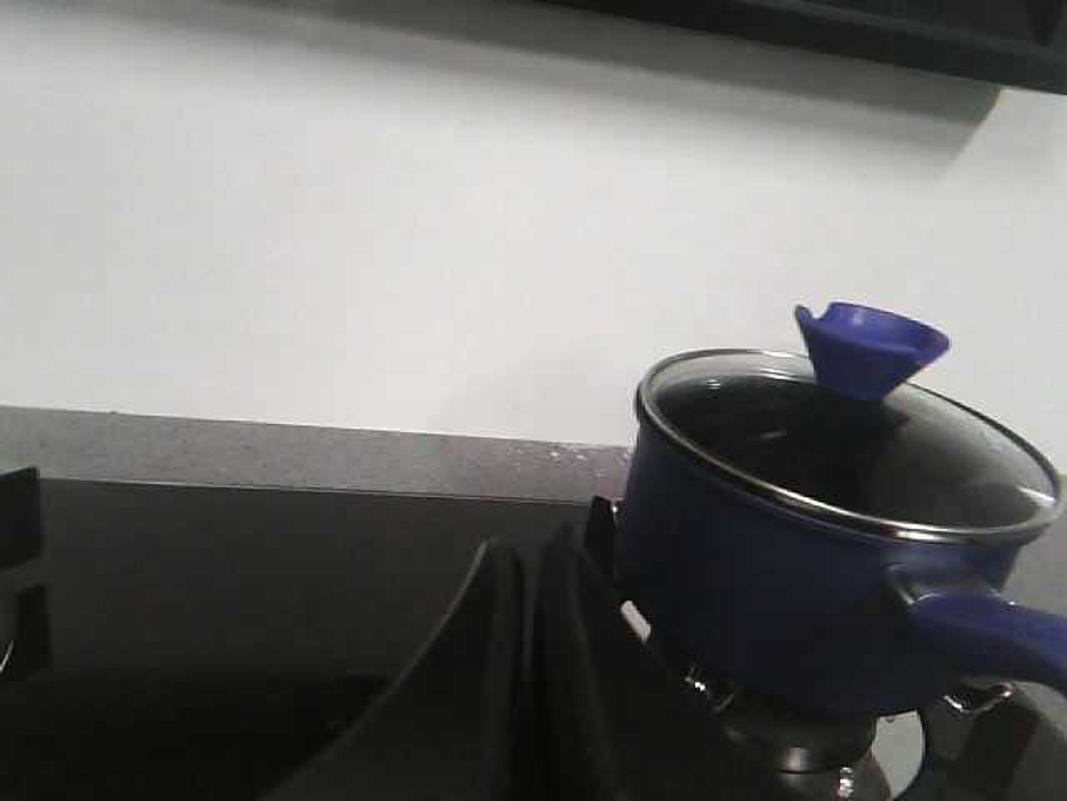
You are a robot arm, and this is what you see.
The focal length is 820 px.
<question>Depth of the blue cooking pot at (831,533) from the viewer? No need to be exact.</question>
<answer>I'd estimate 275 mm.</answer>
